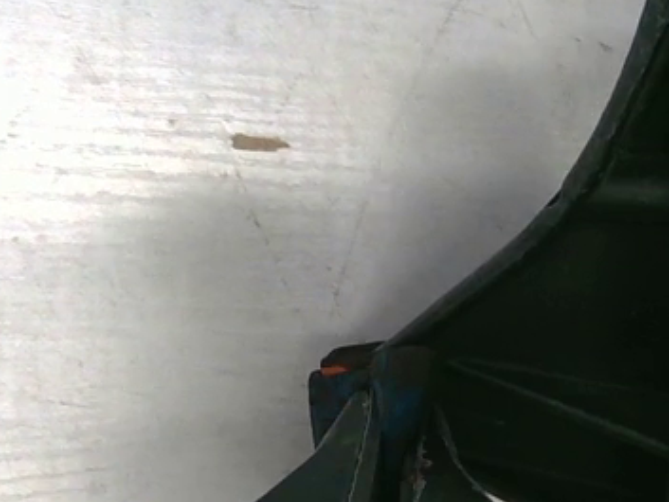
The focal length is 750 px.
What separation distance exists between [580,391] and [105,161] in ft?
0.362

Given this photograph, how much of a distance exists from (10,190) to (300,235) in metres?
0.061

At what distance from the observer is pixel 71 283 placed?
168 millimetres

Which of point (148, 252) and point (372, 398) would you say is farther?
point (148, 252)

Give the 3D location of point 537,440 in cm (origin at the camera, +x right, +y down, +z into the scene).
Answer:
(3.8, 3.5, 13.4)

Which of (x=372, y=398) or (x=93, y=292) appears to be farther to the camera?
(x=93, y=292)

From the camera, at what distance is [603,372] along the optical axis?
4.82 inches

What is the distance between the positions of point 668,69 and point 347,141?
8.9cm

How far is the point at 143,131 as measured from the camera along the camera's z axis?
17.0cm

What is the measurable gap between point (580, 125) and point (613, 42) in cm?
2.3

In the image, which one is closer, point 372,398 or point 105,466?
point 372,398

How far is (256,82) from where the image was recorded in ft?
0.570

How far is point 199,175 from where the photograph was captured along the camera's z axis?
0.172 m

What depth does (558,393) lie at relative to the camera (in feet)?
0.420

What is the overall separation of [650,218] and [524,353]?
3.6 centimetres

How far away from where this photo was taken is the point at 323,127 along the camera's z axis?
17.7 centimetres

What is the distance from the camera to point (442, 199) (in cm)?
18.2

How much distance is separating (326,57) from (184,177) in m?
0.042

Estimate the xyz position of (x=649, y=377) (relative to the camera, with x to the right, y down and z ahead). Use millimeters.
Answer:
(52, 21, 117)

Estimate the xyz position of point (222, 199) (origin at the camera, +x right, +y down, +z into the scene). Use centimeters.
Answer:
(-2.5, -1.1, 17.3)

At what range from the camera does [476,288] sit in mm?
135
